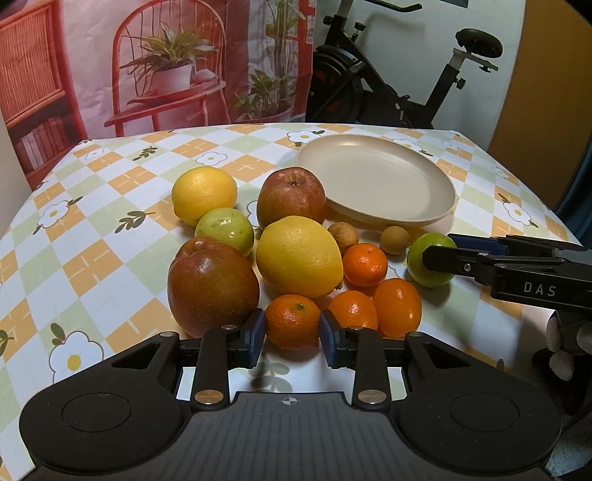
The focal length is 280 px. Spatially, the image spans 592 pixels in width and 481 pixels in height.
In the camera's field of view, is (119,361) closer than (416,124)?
Yes

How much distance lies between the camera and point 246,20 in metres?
0.730

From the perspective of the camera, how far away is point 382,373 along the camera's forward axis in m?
0.070

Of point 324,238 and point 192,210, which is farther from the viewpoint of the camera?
point 192,210

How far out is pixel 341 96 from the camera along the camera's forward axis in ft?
3.954

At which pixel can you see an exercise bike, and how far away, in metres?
[383, 106], 1.113 metres

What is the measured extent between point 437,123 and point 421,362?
5.070ft

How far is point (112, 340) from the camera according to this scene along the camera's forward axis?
0.169 m

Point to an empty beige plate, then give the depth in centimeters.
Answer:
(377, 178), 32.7 centimeters

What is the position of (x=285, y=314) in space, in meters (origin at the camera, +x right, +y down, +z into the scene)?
(-0.003, 0.036, 0.152)

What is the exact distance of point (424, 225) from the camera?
0.807ft

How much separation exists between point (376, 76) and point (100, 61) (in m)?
1.105

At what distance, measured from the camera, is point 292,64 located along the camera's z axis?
1027 millimetres

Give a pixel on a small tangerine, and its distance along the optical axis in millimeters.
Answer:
(292, 321), 150 millimeters

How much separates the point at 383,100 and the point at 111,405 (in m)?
1.341

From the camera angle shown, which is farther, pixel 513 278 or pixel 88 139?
pixel 88 139

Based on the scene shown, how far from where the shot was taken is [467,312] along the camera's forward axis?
200 mm

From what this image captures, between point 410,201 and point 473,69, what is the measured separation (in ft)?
4.192

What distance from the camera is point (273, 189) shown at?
0.219 meters

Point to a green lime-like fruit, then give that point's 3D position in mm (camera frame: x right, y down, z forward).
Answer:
[417, 261], at (99, 9, 201)

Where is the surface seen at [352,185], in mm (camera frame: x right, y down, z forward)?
(72, -75, 310)
